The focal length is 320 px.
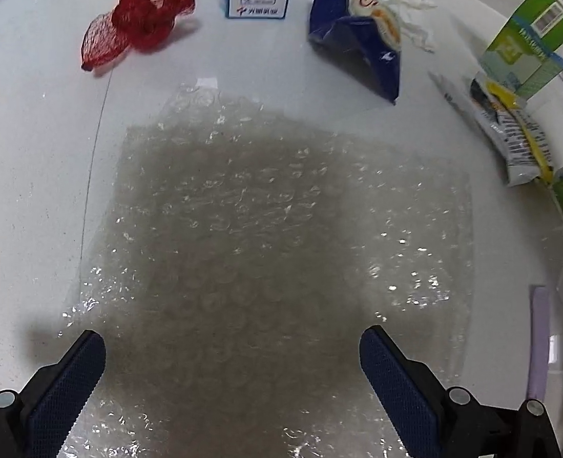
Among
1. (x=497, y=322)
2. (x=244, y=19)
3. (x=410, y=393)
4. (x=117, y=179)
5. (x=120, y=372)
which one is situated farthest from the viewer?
(x=244, y=19)

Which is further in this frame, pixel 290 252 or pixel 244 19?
pixel 244 19

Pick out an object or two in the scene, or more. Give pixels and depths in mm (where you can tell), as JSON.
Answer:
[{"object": "clear bubble-wrap sheet", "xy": [261, 229]}, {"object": "red mesh net", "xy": [137, 26]}, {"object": "dark blue snack bag", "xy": [357, 39], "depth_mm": 137}]

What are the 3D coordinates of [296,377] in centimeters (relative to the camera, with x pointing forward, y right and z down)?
(12.0, 0.8, 6.1)

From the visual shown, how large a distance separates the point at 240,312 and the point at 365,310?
0.182 feet

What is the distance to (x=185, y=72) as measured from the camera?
0.505 feet

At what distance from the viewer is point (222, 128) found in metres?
0.147

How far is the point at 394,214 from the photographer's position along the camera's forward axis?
15.2 cm

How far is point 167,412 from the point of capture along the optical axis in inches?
4.14

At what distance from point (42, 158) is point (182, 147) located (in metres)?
0.075

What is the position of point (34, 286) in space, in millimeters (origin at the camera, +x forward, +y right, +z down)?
(107, -108, 25)

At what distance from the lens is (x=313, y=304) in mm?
131

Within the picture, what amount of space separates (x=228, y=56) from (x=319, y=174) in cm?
8.9

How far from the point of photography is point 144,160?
0.134m

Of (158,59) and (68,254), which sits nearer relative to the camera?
(68,254)

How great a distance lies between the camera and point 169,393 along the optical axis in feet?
0.354

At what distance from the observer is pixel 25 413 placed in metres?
0.048

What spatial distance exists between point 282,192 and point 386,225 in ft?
0.175
